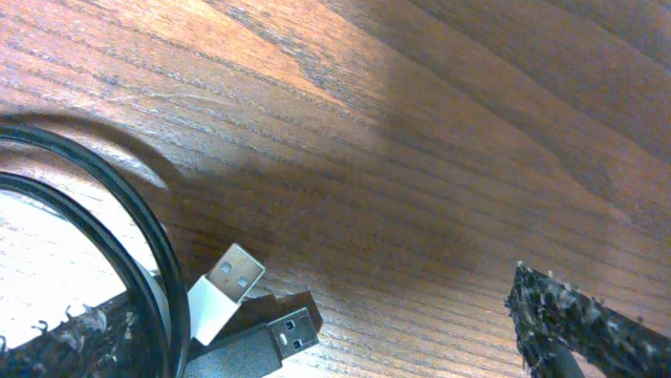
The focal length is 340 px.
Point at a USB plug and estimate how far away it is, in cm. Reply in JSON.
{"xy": [220, 289], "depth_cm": 9.4}
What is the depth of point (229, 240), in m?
0.10
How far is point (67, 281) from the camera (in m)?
0.09
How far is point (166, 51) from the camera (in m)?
0.09
